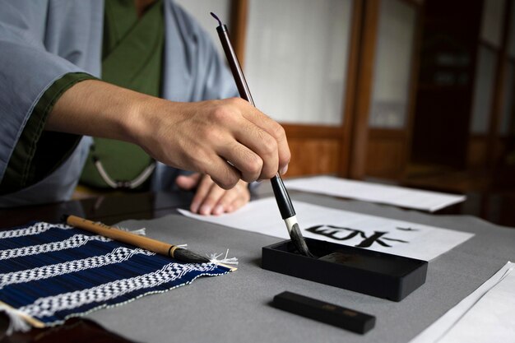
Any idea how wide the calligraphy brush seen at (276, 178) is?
0.010 metres.
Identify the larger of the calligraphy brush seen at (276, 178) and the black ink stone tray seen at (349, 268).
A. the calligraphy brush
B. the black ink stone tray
A.
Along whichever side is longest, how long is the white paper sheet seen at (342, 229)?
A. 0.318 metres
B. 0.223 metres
A.
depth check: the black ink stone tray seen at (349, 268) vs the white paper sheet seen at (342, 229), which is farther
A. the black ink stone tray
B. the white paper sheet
B.
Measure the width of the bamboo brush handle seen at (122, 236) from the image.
0.009 metres.
